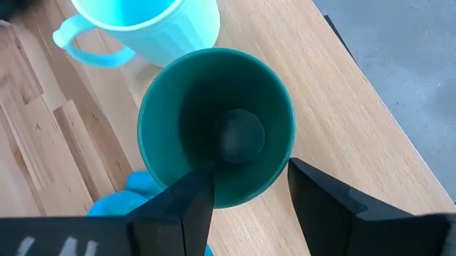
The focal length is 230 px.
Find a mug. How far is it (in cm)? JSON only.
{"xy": [164, 28], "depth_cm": 14.2}
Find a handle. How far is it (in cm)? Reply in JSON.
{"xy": [76, 25], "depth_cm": 15.4}
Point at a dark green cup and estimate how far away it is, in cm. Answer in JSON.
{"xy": [217, 81], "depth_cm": 14.5}
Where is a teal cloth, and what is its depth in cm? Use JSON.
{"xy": [116, 205], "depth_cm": 34.7}
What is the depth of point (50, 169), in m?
0.403
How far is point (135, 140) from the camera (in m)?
0.387
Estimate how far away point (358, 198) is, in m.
0.068
